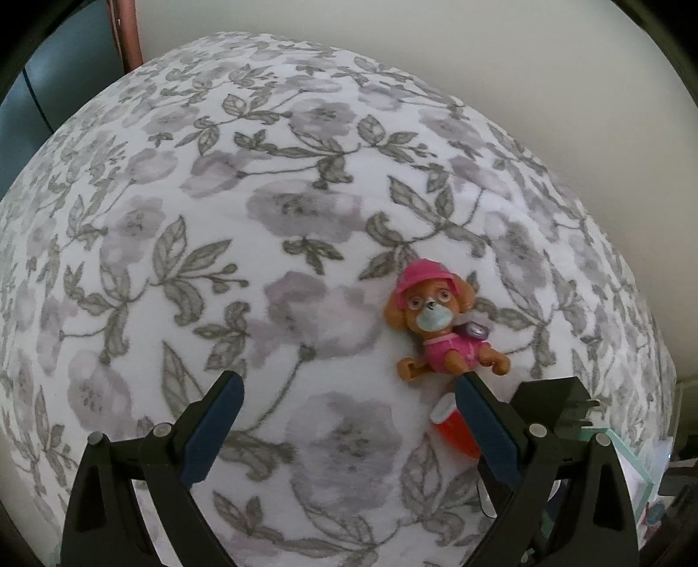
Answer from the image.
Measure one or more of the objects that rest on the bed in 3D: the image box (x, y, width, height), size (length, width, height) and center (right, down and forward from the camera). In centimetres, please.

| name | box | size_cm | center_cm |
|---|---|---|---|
| pink dog toy figurine | [384, 259, 126, 122] | [7.3, 5.6, 3.4] | [5.6, 2.2, 13.6] |

